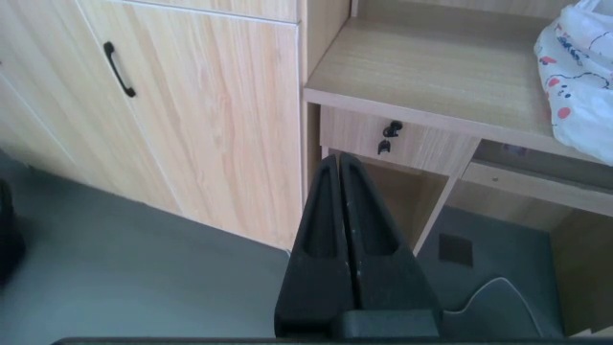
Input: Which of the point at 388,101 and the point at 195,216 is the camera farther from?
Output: point at 195,216
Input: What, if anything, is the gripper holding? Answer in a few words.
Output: Nothing.
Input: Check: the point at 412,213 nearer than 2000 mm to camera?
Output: Yes
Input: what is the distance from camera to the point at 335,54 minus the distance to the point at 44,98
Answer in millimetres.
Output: -187
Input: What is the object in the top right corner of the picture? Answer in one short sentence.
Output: It is a white cloth or bag with a colorful pattern that includes red spots.
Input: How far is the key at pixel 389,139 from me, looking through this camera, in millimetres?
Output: 544
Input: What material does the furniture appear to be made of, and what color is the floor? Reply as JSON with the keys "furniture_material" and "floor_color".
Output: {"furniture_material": "light wood", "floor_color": "grey"}
